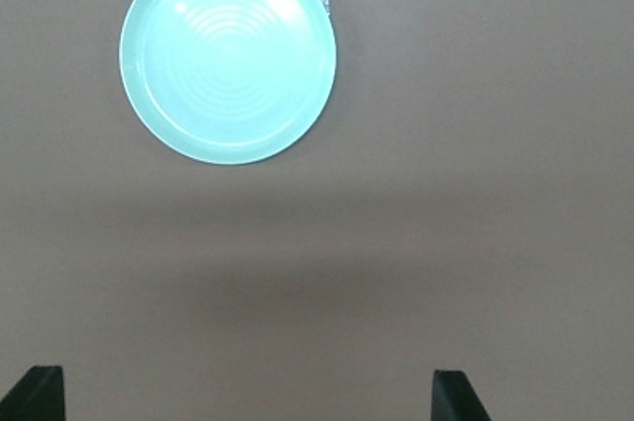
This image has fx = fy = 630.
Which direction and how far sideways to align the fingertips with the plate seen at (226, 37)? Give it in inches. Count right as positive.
-1.8
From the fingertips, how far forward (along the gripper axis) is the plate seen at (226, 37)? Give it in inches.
15.5
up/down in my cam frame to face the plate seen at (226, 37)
up
